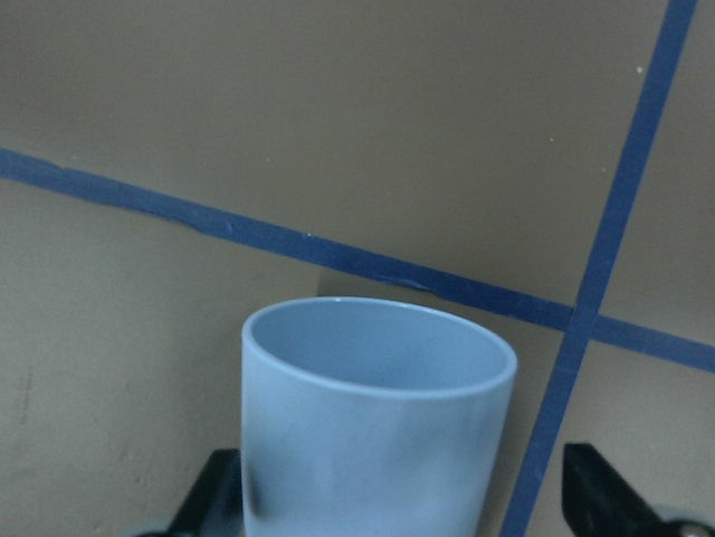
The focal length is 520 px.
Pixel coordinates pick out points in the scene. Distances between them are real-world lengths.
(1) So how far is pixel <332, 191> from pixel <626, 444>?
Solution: Somewhere around 14.8 centimetres.
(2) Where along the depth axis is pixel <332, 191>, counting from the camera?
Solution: Pixel <332, 191> sits about 18.4 centimetres away.
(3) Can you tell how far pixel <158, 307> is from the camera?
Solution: I'd say 18.7 centimetres.
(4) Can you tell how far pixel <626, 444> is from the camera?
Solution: About 20.0 centimetres.
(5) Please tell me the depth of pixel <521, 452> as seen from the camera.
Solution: That's 19.9 centimetres.
